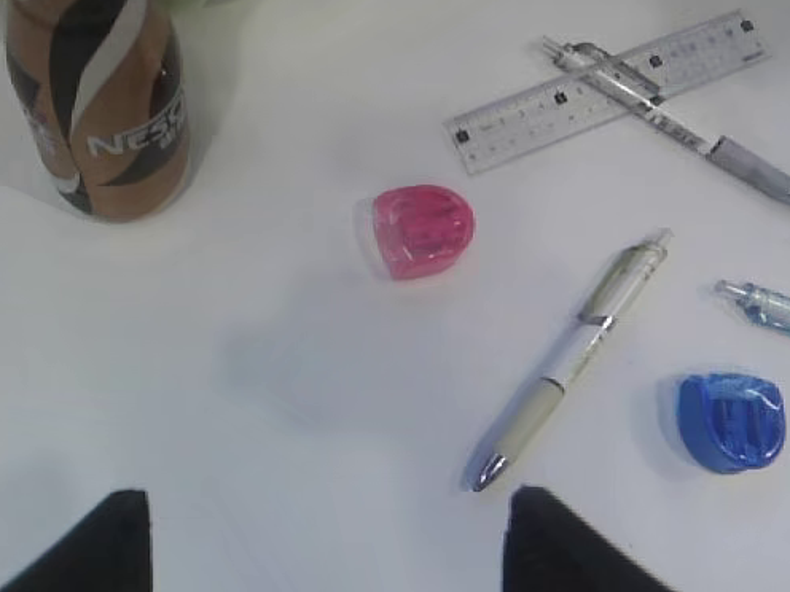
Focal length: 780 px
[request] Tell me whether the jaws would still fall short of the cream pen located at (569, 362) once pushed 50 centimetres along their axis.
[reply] no
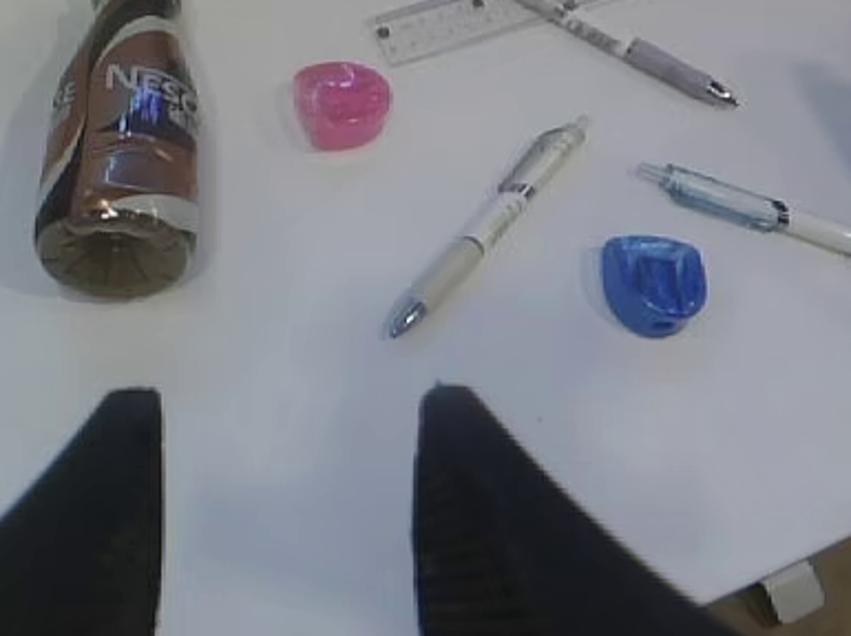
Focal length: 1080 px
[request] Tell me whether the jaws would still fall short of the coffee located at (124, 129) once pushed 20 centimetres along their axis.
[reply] yes
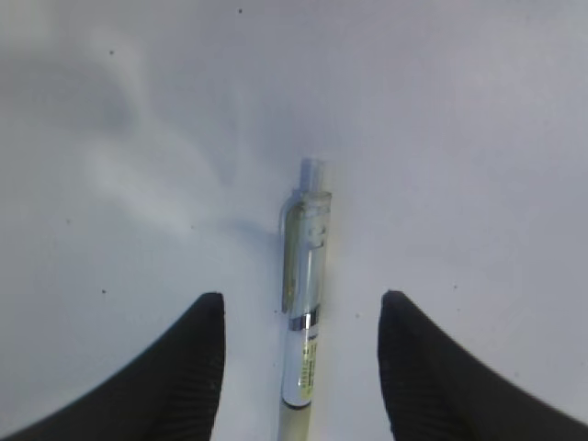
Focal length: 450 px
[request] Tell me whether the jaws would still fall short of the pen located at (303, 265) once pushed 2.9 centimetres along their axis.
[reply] yes
